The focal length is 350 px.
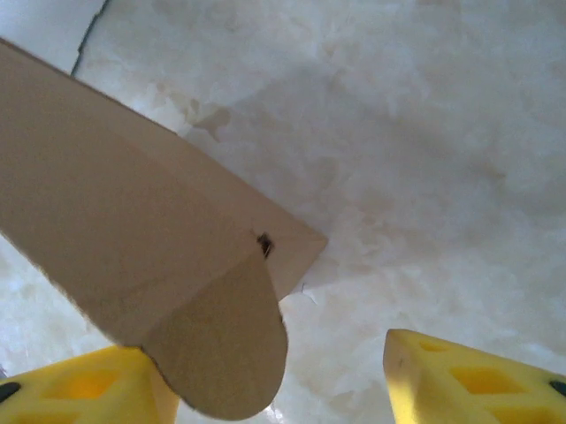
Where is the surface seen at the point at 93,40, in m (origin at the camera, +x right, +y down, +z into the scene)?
(-0.174, -0.161, 0.316)

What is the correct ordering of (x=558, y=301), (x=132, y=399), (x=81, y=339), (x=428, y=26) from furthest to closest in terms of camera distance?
(x=81, y=339) → (x=428, y=26) → (x=558, y=301) → (x=132, y=399)

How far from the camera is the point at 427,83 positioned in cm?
25.4

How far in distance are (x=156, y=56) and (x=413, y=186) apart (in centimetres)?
24.1

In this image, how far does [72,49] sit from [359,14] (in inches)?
10.19

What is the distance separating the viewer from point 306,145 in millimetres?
265

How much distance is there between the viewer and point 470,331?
0.229 meters

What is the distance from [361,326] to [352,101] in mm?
165

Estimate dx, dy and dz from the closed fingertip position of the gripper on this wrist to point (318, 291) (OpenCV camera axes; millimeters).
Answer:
(25, 20, 157)

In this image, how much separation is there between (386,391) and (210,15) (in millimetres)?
326

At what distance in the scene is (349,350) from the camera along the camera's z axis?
0.242 metres

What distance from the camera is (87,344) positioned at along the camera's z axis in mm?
279

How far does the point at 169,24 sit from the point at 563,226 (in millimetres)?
342

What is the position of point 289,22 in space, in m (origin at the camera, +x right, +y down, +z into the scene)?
(0.005, -0.157, 0.280)

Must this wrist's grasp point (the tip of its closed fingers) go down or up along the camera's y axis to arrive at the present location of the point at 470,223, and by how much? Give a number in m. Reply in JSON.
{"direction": "up", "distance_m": 0.030}

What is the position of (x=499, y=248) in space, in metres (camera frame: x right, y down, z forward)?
(0.145, 0.022, 0.232)

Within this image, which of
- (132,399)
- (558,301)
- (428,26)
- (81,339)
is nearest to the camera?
(132,399)

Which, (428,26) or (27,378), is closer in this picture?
(27,378)

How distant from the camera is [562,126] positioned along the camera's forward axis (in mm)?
233

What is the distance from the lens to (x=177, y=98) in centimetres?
29.2

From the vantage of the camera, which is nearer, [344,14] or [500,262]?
[500,262]

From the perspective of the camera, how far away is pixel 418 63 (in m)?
0.257

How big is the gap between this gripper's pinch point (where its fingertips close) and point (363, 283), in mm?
163

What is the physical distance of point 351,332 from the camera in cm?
24.3

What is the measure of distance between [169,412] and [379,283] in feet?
0.613

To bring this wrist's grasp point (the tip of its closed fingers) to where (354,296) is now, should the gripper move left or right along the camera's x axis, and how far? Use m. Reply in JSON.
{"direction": "right", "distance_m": 0.049}
